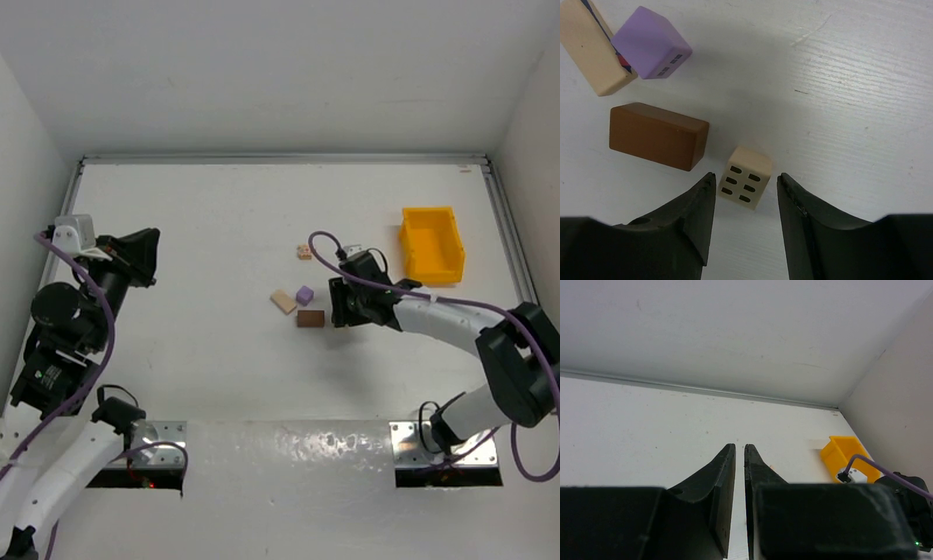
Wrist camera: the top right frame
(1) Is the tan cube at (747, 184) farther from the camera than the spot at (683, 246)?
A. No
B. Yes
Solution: B
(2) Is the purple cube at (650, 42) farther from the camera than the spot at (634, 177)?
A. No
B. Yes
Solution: A
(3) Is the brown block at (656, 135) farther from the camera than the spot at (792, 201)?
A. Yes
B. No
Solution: A
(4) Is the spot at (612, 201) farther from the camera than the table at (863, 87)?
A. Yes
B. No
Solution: A
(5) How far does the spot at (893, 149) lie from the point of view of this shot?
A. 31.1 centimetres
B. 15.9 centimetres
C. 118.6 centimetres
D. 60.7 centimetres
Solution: B
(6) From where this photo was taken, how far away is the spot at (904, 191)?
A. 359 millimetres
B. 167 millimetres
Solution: B
